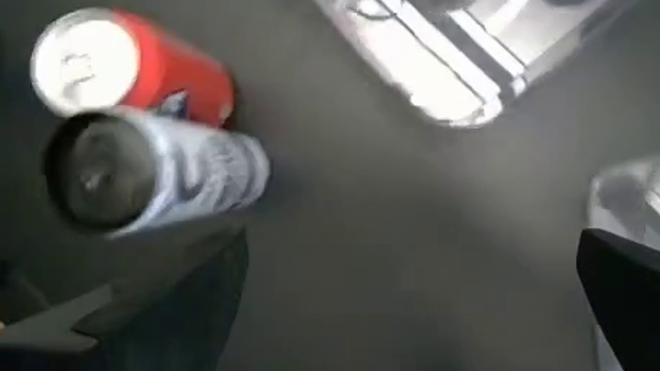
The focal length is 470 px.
To put the silver-white can seen at (153, 172) at the image centre by turning the camera, should the camera turn left or right?
Options: left | right
left
Which side of the gripper, from the camera's view, would a correct description put the red can seen at (123, 68) on, left or right?
Options: right | left
left
